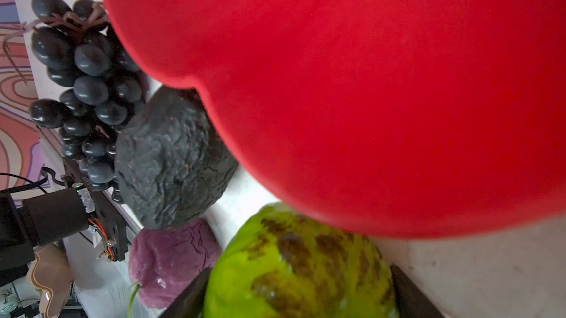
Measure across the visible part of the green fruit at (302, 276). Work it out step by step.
Real span ≈ 6.2 cm
Opposite edges: (210, 276), (391, 276)
Span in the image = 391 − 210 = 181 px
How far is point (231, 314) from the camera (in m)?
0.060
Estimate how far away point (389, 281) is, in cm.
7.7
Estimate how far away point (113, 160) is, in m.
0.194
